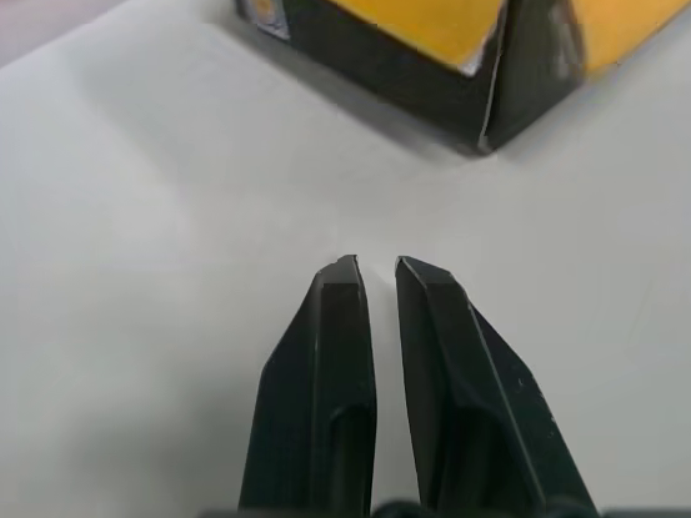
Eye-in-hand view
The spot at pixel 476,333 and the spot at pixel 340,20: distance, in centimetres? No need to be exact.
11

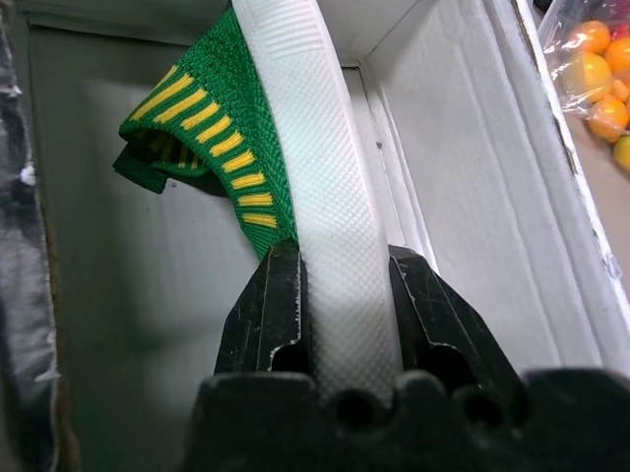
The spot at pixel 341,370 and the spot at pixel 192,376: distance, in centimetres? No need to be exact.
5

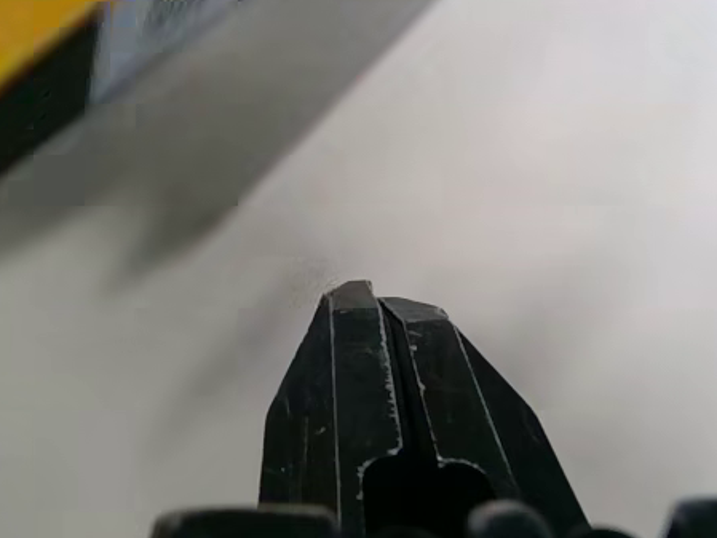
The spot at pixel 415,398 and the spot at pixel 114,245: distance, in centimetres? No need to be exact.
8

